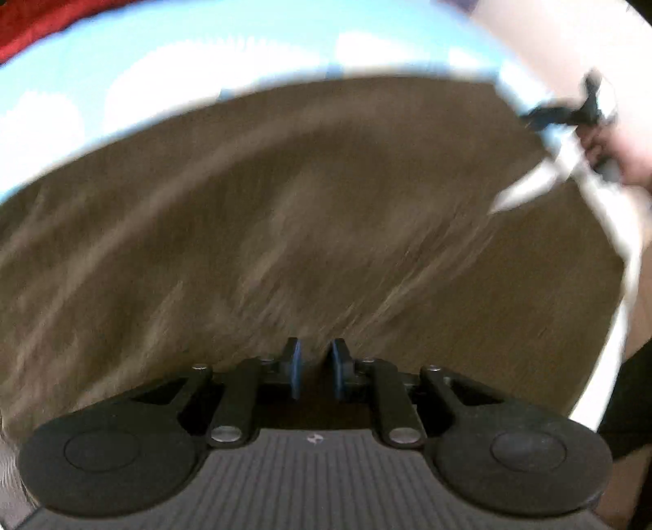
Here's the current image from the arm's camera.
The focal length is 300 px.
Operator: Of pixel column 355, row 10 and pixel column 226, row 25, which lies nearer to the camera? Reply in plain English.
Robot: Pixel column 226, row 25 is nearer the lens.
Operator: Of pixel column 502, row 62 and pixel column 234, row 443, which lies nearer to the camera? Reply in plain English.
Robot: Pixel column 234, row 443 is nearer the lens.
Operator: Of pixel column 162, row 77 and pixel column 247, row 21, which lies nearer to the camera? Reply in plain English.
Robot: Pixel column 162, row 77 is nearer the lens.
